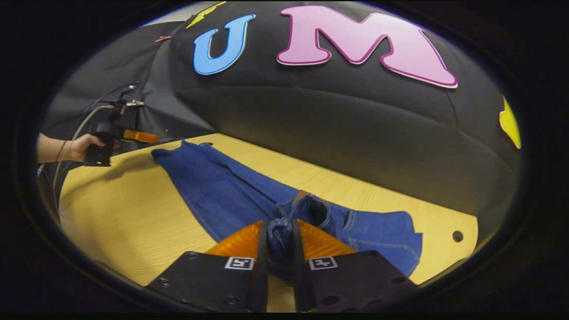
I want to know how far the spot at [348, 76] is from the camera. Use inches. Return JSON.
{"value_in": 11.3}
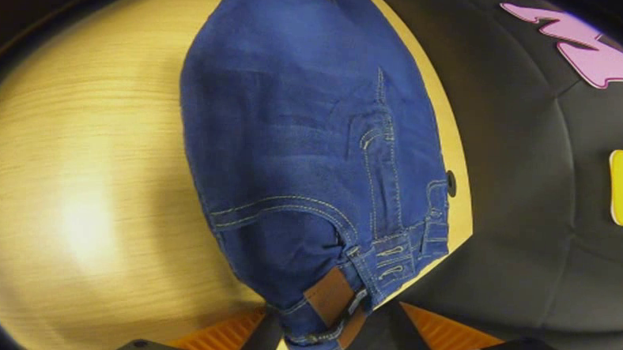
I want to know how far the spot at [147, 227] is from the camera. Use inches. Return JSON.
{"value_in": 4.2}
